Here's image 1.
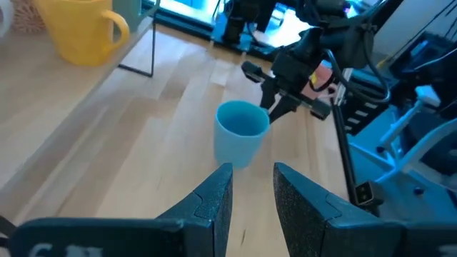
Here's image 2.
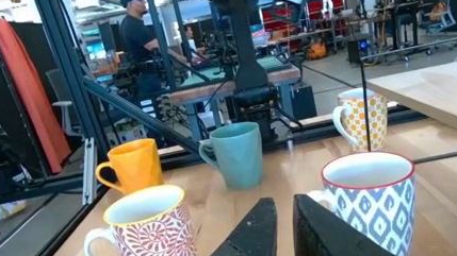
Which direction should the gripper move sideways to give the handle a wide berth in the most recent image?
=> Right
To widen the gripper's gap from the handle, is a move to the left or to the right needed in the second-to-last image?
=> Right
